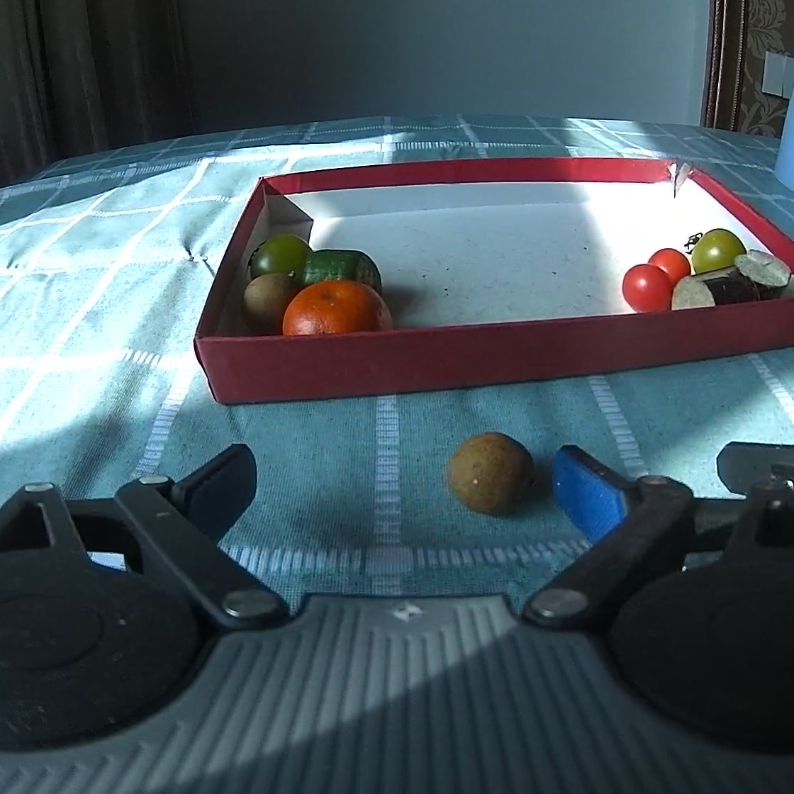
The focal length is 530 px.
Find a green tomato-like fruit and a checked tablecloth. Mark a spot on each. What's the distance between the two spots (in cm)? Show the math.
Green tomato-like fruit: pixel (281, 255), depth ≈ 25.1 cm
Checked tablecloth: pixel (66, 314), depth ≈ 26.7 cm
Gap across the image ≈ 14.3 cm
Depth gap = 26.7 - 25.1 = 1.6 cm
Straight-line distance = √(gap across the image² + depth gap²) = √(14.3² + 1.6²) = 14.4 cm
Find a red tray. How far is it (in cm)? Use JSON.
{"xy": [492, 364], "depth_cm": 20.0}
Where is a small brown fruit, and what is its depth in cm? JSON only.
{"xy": [490, 473], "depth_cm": 15.3}
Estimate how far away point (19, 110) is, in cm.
67.4
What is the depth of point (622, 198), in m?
0.361
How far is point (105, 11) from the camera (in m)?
0.886
